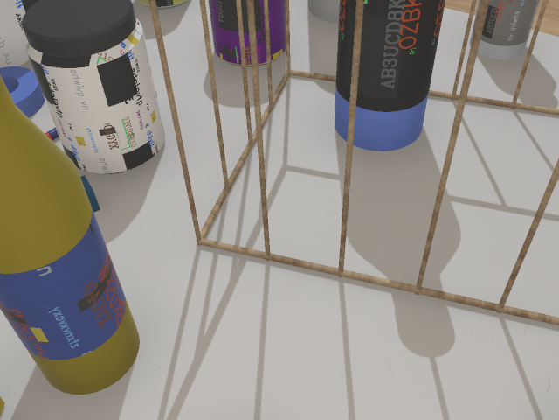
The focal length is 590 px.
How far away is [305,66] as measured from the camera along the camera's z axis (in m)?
0.578

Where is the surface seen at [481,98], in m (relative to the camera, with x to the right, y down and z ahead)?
(0.180, -0.099, 0.523)

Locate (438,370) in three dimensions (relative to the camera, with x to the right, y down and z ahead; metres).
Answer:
(0.094, 0.095, 0.348)

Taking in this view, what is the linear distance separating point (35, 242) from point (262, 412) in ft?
0.525

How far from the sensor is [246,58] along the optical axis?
0.568 m

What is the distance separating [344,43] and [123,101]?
0.554 ft

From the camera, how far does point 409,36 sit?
41.2 cm

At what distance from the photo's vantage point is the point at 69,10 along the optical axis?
0.415m

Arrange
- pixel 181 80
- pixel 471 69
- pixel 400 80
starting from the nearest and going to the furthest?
pixel 471 69 → pixel 400 80 → pixel 181 80

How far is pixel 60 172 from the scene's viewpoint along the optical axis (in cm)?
25.7

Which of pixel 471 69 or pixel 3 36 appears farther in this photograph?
pixel 3 36

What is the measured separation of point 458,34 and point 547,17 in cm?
43.9

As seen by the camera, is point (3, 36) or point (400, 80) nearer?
point (400, 80)

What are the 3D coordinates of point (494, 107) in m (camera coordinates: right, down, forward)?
(0.191, -0.091, 0.523)

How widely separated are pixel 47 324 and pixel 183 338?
0.322ft

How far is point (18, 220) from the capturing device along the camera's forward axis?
24.4cm

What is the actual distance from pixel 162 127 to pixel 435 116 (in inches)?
9.29

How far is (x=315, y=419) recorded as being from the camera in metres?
0.330

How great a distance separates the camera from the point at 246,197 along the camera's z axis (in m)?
0.454

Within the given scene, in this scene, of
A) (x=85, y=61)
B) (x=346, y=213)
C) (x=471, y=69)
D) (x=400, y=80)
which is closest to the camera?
(x=471, y=69)

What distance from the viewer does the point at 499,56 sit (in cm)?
57.3

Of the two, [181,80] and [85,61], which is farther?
[181,80]

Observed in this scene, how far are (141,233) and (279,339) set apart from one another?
13.6 centimetres
